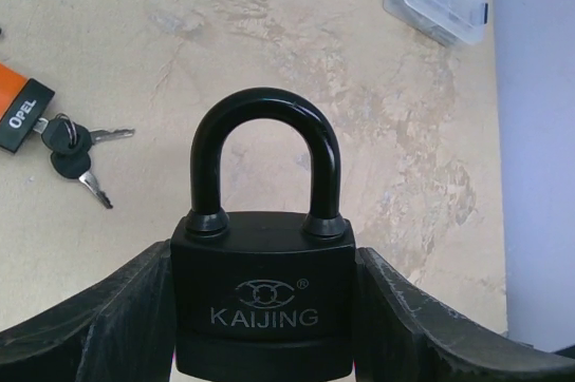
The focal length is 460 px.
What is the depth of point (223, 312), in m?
0.126
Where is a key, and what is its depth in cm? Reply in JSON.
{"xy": [71, 165], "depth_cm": 29.5}
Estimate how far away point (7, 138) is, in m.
0.263
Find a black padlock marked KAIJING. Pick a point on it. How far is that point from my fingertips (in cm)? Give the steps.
Where the fingertips would meet: at (266, 254), depth ≈ 14.8 cm
Black padlock marked KAIJING: at (263, 263), depth ≈ 12.1 cm
Ahead = object depth − fingertip depth = 12.1 − 14.8 = -2.7 cm
Right of the fingertips ≈ 0.1 cm
Down from the fingertips ≈ -0.2 cm
Distance = √(ahead² + right² + down²) = √((-2.7)² + 0.1² + (-0.2)²) = 2.7 cm
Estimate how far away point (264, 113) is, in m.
0.118
